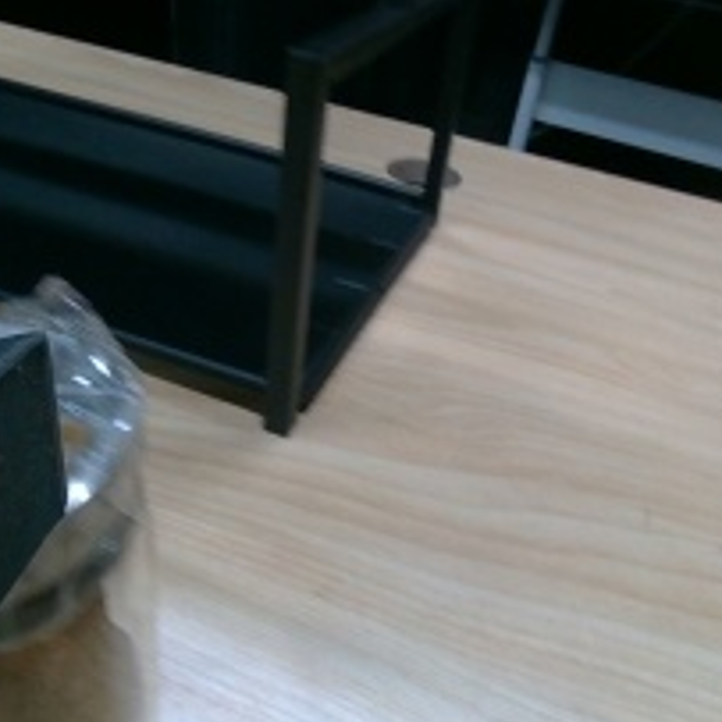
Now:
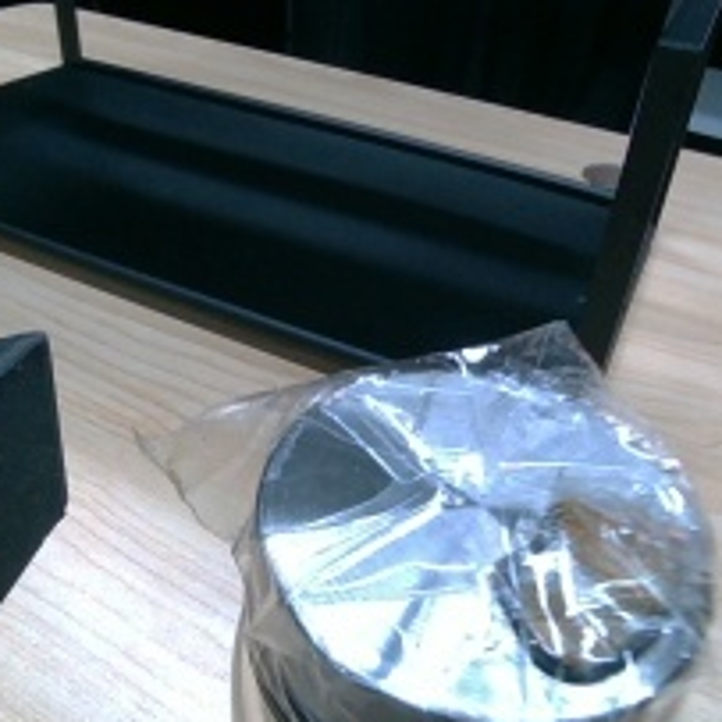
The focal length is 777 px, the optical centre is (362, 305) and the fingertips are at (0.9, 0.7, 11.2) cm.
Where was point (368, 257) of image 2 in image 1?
[158, 248]
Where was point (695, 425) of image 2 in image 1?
[419, 390]
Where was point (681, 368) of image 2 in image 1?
[423, 341]
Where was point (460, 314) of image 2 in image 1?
[236, 302]
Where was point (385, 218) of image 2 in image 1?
[184, 211]
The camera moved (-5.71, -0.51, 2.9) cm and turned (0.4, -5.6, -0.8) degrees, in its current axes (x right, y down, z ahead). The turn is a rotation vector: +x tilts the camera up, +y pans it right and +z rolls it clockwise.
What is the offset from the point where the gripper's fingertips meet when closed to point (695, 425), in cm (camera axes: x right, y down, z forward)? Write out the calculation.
Match in image 1: (419, 390)
Lens distortion: small
With the camera's turn undone = (419, 390) rotated by (-0.4, 5.6, 0.8) degrees = (495, 398)
Parallax in x = 495 - 695 = -200 px
Pixels from centre = 495 - 362 = 133 px
Depth = (focal length * move right - pixels from centre * move ahead) / parallax = (777 * (-5.71) - 133 * 2.9) / (-200) = (-4436.67 - 385.7) / (-200) = -4822.37 / (-200) = 24.1 cm
Right of the camera = (x - centre x) * depth / focal length = (695 - 362) * 24.1 / 777 = 10.3 cm
Down from the camera = (y - centre y) * depth / focal length = (425 - 305) * 24.1 / 777 = 3.7 cm
Offset = (right, down, depth) - fingertips = (10.3, 3.7, 24.1) - (0.9, 0.7, 11.2) = (9.4, 3.0, 12.9) cm
Between the fingers? no
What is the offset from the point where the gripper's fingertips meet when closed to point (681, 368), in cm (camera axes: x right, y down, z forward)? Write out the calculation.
Match in image 1: (423, 341)
Lens distortion: small
With the camera's turn undone = (423, 341) rotated by (-0.4, 5.6, 0.8) degrees = (500, 348)
Parallax in x = 500 - 681 = -181 px
Pixels from centre = 500 - 362 = 138 px
Depth = (focal length * move right - pixels from centre * move ahead) / parallax = (777 * (-5.71) - 138 * 2.9) / (-181) = (-4436.67 - 400.2) / (-181) = -4836.87 / (-181) = 26.7 cm
Right of the camera = (x - centre x) * depth / focal length = (681 - 362) * 26.7 / 777 = 11.0 cm
Down from the camera = (y - centre y) * depth / focal length = (368 - 305) * 26.7 / 777 = 2.2 cm
Offset = (right, down, depth) - fingertips = (11.0, 2.2, 26.7) - (0.9, 0.7, 11.2) = (10.1, 1.5, 15.5) cm
Between the fingers? no
